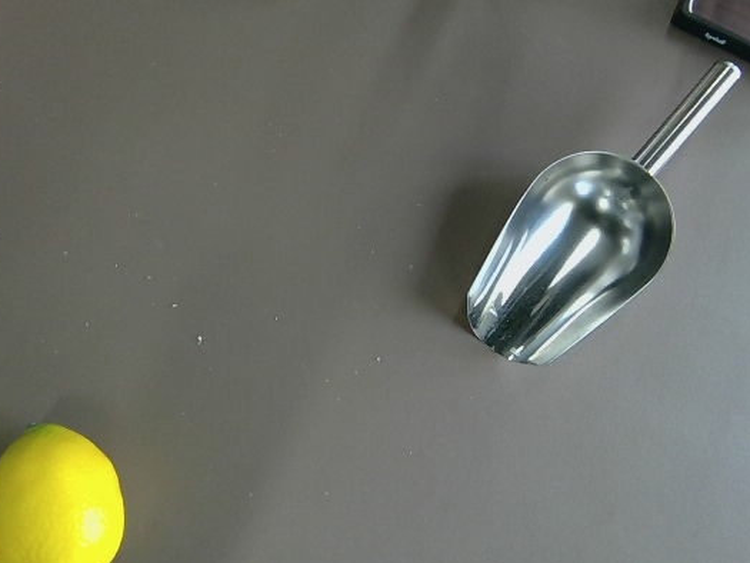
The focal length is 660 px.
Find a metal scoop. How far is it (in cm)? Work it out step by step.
Pixel: (582, 242)
Endpoints: (490, 346), (735, 66)
Apparent size = √((735 − 490)² + (346 − 66)²) = 372 px
True size ≈ 23.8 cm
Depth = focal length × true size / apparent size = 660 × 23.8 / 372 = 42.2 cm
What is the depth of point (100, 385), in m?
0.41
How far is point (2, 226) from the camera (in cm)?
42.0
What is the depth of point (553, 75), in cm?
47.7
